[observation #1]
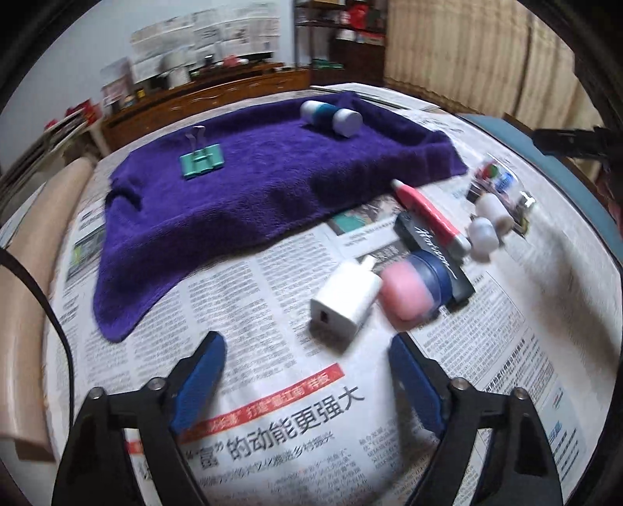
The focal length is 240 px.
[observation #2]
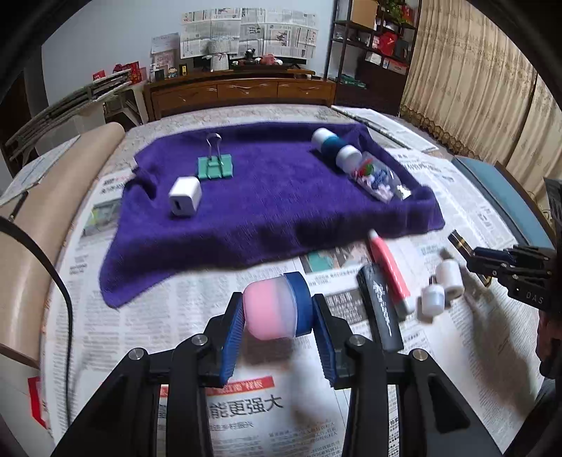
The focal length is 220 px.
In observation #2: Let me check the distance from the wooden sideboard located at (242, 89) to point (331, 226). Roughly 201 cm in a straight line.
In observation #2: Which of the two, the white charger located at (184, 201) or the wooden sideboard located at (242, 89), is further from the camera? I think the wooden sideboard.
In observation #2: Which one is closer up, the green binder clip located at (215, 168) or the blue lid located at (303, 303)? The blue lid is closer.
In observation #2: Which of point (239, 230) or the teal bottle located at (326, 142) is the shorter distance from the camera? Should be point (239, 230).
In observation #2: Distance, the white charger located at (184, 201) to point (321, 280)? Best guess: 14 cm.
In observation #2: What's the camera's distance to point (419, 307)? It's roughly 16 cm from the lens.
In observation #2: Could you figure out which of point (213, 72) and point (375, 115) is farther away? My answer is point (213, 72).
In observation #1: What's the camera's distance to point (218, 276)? It's roughly 15 cm from the lens.
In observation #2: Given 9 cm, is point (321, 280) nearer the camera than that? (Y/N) N.
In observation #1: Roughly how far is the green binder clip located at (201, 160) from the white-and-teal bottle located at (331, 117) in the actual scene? Somewhere around 16 cm.
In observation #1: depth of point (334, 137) 26 cm or so.
